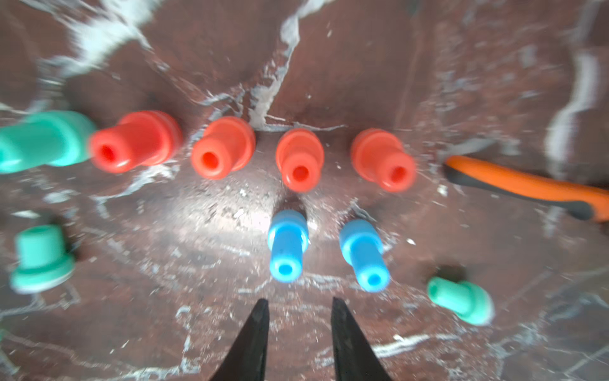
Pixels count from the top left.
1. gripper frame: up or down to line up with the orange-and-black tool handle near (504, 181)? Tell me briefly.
It's up.
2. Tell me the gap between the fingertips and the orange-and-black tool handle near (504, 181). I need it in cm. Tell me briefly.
roughly 12.6 cm
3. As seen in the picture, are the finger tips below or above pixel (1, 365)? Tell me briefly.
In the picture, the finger tips are above pixel (1, 365).
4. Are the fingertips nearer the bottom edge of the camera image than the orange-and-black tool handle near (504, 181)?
Yes.
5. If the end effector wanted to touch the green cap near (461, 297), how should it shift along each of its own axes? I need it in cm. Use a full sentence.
It's 11.7 cm to the right, 4.7 cm down and 4.3 cm forward in the gripper's frame.
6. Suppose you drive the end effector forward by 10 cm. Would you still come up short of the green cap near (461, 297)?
no
